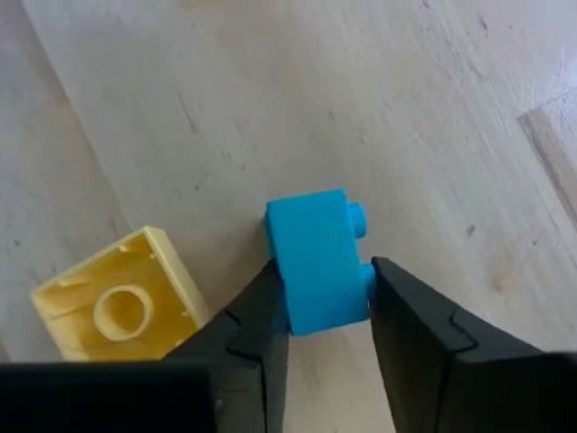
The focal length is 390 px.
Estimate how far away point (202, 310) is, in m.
0.105
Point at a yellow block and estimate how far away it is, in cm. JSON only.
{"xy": [122, 314], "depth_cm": 9.8}
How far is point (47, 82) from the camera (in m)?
0.121
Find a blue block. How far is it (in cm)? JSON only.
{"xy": [319, 271], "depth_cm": 9.2}
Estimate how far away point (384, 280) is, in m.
0.090
